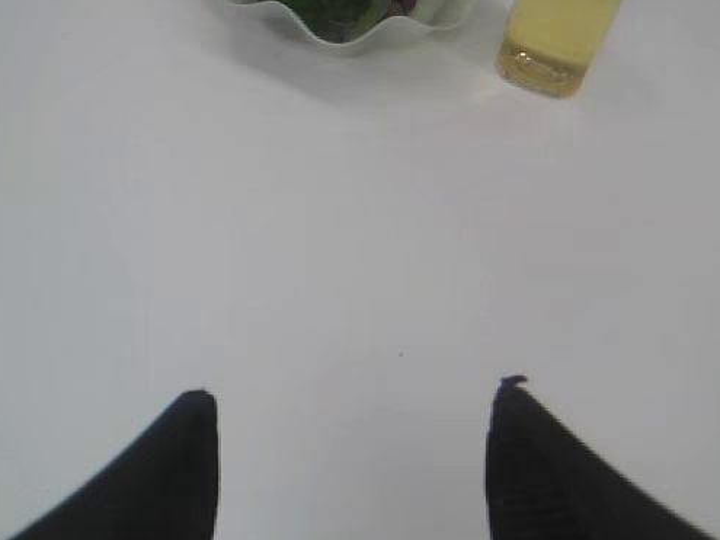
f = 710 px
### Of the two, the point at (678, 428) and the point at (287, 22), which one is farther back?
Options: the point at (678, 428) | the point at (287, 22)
the point at (287, 22)

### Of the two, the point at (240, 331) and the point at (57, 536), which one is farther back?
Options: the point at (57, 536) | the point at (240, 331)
the point at (240, 331)

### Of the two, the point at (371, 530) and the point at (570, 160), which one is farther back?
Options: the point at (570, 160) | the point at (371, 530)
the point at (570, 160)

